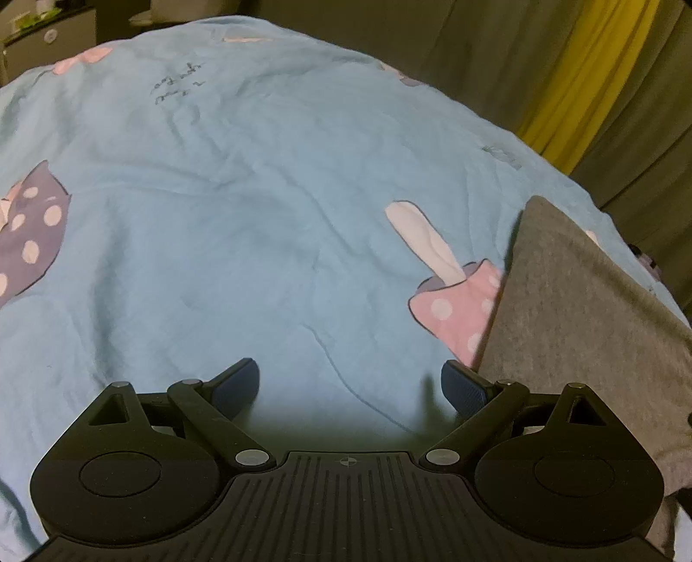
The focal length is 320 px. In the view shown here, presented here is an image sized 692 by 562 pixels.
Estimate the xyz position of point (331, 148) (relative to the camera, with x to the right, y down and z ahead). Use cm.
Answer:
(-2.0, -12.4, 26.9)

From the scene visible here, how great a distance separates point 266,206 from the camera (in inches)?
8.16

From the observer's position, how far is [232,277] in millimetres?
172

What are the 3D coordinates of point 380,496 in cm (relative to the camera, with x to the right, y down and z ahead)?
(0.5, 3.8, 5.1)

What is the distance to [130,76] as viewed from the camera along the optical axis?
0.842 feet

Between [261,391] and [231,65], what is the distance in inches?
14.41

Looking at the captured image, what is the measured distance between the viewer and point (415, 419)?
16.4 centimetres

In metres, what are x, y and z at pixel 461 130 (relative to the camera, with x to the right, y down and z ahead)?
(0.147, -0.216, 0.389)

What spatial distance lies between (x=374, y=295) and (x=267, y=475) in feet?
0.482

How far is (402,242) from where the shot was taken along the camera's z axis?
230mm

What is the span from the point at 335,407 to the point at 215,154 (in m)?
0.198

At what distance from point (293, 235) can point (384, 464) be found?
16.4cm

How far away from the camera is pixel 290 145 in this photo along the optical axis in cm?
25.3

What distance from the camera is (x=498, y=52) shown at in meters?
0.818

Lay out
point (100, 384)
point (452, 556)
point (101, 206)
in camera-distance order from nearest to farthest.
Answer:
point (452, 556) < point (100, 384) < point (101, 206)

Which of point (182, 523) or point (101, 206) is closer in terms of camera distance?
point (182, 523)

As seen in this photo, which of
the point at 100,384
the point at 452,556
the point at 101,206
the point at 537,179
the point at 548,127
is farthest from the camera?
the point at 548,127

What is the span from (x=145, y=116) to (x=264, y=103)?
0.387 ft

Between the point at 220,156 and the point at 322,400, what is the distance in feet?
0.618

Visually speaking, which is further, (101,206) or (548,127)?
(548,127)

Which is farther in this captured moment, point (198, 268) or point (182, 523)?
point (198, 268)

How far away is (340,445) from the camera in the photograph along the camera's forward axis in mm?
145

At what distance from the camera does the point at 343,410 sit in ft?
0.508
